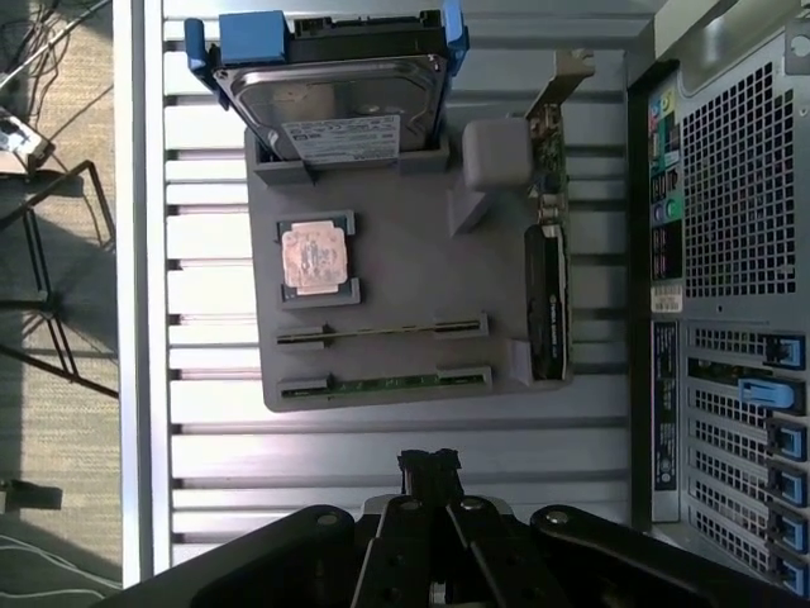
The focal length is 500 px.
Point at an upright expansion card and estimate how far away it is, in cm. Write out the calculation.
Location: (547, 267)
Edges: (536, 379), (562, 51)
Apparent span = sqrt((562 - 536)**2 + (379 - 51)**2) = 329 px
Real span ~ 18.4 cm
Distance = focal length * real span / apparent span = 500 * 18.4 / 329 = 28.0 cm
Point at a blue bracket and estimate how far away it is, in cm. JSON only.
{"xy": [253, 38], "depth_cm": 20.1}
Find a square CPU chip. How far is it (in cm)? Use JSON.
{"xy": [314, 255], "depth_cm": 34.0}
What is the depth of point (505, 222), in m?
0.354
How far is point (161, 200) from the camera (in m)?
0.360
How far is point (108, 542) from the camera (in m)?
1.199
